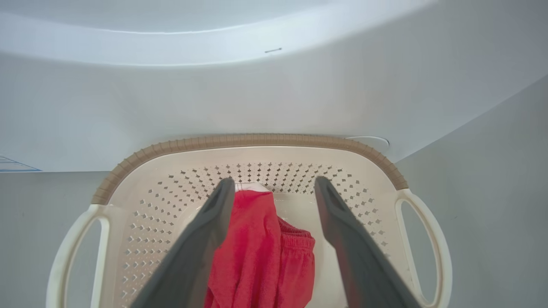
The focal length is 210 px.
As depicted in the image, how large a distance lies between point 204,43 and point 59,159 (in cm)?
29.1

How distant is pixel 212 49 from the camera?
134 mm

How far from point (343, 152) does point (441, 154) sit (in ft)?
1.254

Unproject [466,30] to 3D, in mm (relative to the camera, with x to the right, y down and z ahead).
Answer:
(126, -90, 128)

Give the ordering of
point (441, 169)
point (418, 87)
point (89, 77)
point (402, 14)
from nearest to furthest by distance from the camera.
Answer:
point (402, 14), point (89, 77), point (418, 87), point (441, 169)

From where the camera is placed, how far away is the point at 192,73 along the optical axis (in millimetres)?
150

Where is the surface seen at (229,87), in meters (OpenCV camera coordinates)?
(-0.037, -0.064, 0.167)

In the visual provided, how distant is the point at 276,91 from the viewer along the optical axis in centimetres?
17.7

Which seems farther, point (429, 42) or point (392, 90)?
point (392, 90)

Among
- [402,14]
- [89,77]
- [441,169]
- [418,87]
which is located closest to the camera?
[402,14]

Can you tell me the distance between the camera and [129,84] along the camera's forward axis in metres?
0.155

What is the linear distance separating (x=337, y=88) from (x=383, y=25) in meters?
0.060

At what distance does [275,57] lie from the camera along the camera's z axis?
14.2 centimetres

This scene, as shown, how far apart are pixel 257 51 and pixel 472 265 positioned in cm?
53.3

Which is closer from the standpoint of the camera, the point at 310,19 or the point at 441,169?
the point at 310,19

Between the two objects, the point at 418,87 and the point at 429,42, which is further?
the point at 418,87

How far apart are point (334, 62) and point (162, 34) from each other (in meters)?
0.117

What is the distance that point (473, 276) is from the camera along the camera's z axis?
37.4 centimetres

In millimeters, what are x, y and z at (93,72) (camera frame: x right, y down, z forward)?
(-126, -66, 139)

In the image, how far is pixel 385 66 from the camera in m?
0.157

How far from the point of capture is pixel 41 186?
0.296 meters

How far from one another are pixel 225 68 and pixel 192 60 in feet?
0.073

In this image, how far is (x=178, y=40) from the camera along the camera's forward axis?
0.130m
